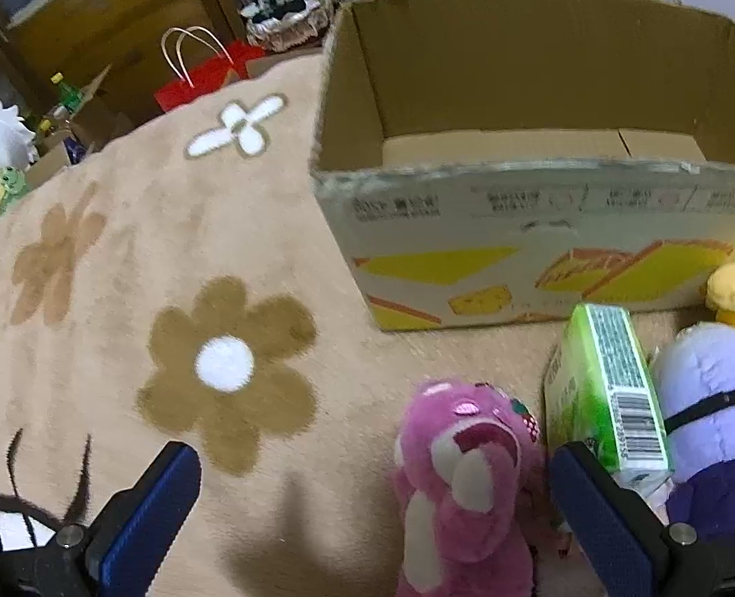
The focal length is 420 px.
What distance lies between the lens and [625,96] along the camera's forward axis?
213 millimetres

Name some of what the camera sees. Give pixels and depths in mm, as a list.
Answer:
- red bag [198,73]: 708 mm
- open cardboard box [584,210]: 116 mm
- green packet [612,384]: 120 mm
- tan blanket [179,290]: 254 mm
- pink plush bear [464,518]: 112 mm
- purple plush [721,412]: 112 mm

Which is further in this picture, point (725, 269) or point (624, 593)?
point (725, 269)

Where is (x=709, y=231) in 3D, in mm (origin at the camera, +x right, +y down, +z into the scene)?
(130, -28, 118)

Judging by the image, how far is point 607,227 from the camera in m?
0.124

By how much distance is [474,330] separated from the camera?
0.203 meters

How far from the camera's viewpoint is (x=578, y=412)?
0.439 ft

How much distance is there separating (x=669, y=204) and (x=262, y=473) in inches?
8.22

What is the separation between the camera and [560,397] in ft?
0.504

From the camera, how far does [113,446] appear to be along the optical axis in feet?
0.688

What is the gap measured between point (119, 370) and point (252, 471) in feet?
0.390

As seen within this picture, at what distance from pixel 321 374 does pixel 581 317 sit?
0.128m

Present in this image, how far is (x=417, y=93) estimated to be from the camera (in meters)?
0.234

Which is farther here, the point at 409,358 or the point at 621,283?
the point at 409,358

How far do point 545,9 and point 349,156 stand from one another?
14.4 centimetres

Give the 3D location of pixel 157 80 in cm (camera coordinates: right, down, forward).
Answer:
(-70.3, -74.0, 113.2)

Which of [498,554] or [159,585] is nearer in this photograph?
[498,554]

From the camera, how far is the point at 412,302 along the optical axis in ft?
0.579
